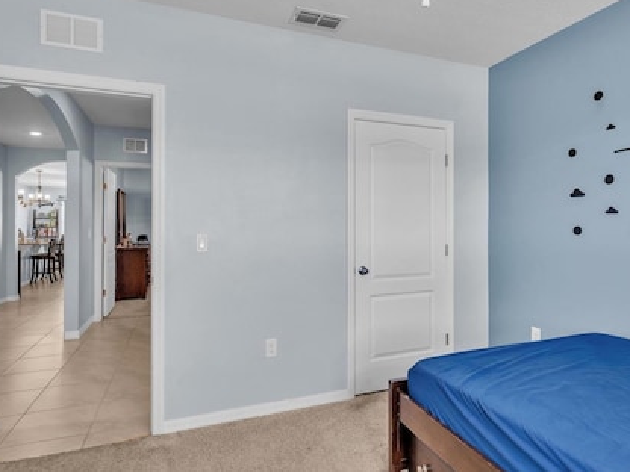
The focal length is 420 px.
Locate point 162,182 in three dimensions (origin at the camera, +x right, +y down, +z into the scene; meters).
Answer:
(-0.92, -0.33, 2.64)

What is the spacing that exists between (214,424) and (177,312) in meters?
0.75

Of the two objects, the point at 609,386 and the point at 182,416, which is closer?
the point at 609,386

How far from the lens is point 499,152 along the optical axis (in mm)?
3383

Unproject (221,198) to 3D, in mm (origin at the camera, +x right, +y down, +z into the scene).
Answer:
(-595, -243, 2781)

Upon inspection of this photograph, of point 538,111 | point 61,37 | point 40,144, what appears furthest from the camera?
point 40,144

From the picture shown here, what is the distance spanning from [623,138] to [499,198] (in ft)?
3.52

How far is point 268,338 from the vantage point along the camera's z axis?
9.54 ft

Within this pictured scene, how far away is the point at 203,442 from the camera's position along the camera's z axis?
254cm

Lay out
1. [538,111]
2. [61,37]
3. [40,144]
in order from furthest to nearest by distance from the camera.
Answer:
[40,144]
[538,111]
[61,37]

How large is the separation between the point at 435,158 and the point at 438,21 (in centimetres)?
101

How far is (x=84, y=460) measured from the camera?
7.85 feet

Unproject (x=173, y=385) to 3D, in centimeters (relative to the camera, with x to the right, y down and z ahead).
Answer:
(-86, 92, 270)

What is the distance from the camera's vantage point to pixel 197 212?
2732mm

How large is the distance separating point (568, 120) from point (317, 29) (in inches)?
72.2

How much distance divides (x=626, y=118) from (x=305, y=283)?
226cm

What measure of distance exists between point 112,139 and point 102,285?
6.33 ft

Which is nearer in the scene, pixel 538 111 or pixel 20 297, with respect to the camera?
pixel 538 111

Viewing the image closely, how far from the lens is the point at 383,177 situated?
317 centimetres

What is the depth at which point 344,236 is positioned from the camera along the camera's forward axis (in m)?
3.07

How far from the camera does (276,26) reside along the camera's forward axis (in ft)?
9.35

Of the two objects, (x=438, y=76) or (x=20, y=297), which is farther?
(x=20, y=297)

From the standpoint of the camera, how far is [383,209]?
3176mm
